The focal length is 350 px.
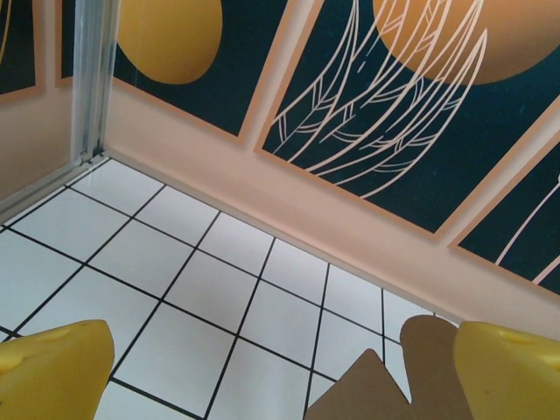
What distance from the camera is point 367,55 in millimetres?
442

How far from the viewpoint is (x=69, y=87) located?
0.51m

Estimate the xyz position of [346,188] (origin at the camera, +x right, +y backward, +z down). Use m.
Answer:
(0.107, -0.546, -0.037)

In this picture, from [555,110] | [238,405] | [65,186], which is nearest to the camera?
[238,405]

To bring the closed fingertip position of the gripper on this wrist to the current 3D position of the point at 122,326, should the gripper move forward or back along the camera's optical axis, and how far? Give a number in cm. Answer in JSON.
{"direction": "forward", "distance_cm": 27.4}

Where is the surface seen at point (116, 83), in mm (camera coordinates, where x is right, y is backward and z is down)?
(-254, -540, -202)

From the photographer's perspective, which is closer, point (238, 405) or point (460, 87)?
point (238, 405)

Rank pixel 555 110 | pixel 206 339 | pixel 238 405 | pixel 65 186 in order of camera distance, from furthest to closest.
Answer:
pixel 65 186, pixel 555 110, pixel 206 339, pixel 238 405

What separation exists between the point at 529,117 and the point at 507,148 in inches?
1.75

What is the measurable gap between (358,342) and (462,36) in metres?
0.41

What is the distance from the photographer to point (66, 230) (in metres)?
0.43

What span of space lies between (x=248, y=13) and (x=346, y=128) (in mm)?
200

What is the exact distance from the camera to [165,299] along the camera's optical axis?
16.20 inches

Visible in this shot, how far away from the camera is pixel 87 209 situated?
46.7cm

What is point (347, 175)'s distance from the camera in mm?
535

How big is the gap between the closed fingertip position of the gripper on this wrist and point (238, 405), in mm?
310

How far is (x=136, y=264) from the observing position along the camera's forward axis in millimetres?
431

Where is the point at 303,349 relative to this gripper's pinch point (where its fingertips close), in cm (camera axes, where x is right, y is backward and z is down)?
(3.0, -33.9, 13.8)

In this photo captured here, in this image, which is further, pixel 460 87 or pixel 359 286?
pixel 359 286

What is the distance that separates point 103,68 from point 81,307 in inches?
13.98

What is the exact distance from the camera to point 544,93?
16.50 inches

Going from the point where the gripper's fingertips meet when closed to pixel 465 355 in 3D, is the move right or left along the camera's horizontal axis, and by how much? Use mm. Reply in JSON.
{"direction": "right", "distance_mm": 48}

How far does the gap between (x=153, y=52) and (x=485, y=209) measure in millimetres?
542

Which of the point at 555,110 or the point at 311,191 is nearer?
the point at 555,110

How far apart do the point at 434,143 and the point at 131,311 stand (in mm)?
444

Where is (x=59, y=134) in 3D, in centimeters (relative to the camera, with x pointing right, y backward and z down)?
(-33.5, -52.7, -11.9)

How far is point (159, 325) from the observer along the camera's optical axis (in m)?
0.39
